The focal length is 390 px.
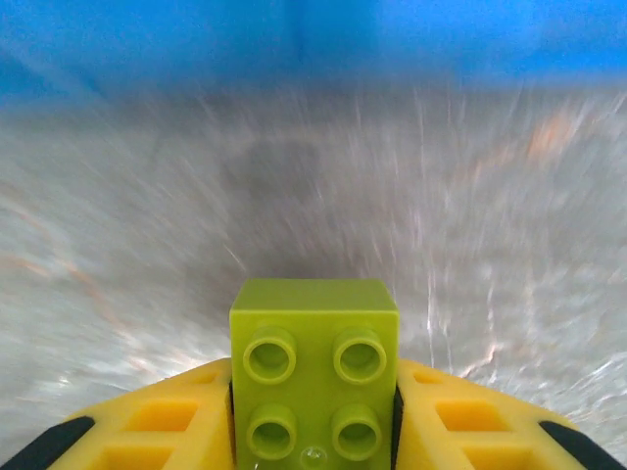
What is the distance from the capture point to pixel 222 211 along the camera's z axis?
115mm

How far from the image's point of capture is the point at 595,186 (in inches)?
4.98

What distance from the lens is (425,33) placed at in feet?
0.374

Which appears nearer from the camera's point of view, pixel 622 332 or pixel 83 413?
pixel 83 413

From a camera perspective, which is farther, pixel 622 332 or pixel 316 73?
pixel 622 332

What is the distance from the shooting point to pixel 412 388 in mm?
74

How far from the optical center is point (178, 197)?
11.3cm

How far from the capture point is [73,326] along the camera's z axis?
0.116 m

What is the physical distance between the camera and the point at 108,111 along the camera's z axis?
4.25 inches

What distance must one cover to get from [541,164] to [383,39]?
6.4 centimetres

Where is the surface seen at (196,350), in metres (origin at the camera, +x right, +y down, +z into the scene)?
(-0.035, 0.036, 0.121)

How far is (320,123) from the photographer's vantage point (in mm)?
115

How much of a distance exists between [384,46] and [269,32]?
0.111 feet

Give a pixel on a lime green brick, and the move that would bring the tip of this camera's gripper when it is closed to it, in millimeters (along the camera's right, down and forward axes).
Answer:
(313, 377), offset (0, -8, -21)

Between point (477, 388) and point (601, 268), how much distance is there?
0.090 meters

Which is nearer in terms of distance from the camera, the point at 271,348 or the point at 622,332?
the point at 271,348

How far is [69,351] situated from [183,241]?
0.049 m

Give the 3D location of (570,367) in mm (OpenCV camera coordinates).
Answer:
(93, 47, 136)
